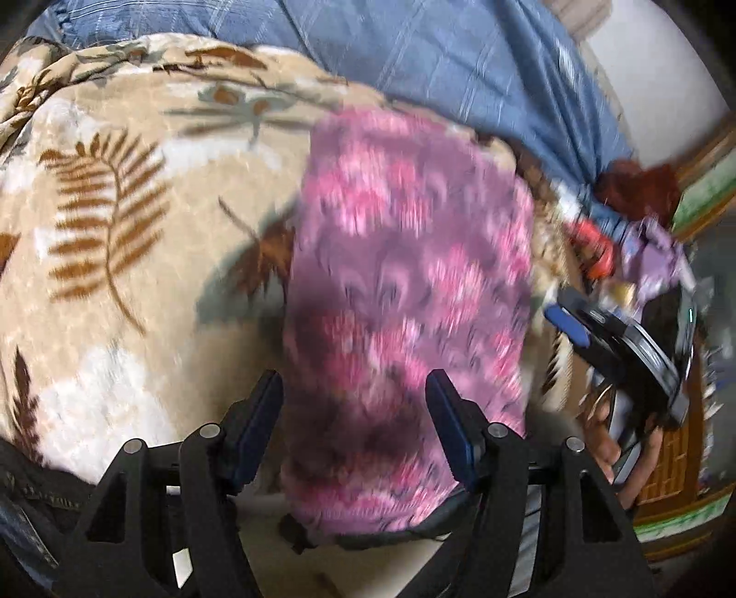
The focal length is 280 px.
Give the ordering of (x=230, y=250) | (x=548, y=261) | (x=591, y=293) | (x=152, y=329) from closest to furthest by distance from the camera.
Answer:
(x=152, y=329) → (x=230, y=250) → (x=548, y=261) → (x=591, y=293)

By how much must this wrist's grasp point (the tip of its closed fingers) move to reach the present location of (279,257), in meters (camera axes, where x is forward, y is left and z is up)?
(0.070, 0.055, 0.066)

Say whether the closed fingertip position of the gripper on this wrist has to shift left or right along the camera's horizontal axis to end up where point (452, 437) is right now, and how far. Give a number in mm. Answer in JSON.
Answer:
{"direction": "right", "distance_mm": 33}

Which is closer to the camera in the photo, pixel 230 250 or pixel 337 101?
pixel 230 250

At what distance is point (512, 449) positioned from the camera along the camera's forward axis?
65mm

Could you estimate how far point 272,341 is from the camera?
7.25 inches

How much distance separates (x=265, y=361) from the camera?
179mm

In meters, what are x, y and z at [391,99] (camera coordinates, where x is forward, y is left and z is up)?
(0.394, -0.062, 0.345)

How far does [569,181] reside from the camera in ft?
1.914

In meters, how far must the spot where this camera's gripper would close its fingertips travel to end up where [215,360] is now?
0.095

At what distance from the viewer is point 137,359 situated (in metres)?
0.137

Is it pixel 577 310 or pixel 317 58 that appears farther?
pixel 317 58

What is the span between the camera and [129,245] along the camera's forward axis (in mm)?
148

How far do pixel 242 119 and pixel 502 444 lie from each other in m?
0.318

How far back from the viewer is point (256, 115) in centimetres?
24.0

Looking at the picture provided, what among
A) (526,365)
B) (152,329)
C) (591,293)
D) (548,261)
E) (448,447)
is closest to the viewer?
(448,447)

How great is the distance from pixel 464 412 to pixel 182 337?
6.39 inches

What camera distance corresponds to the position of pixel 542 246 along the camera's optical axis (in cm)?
39.3

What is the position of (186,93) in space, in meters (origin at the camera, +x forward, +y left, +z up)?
(0.212, 0.190, 0.234)

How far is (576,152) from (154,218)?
0.887m

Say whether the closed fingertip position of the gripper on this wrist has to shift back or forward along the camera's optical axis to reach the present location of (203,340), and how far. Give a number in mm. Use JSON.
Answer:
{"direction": "forward", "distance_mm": 31}

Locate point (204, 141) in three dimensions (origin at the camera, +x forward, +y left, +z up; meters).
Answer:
(0.199, 0.134, 0.143)

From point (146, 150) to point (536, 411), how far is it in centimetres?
52.8

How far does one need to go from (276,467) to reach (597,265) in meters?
0.788

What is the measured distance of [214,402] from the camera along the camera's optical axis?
0.515ft

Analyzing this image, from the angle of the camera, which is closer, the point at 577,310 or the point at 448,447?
the point at 448,447

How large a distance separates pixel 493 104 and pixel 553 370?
19.80 inches
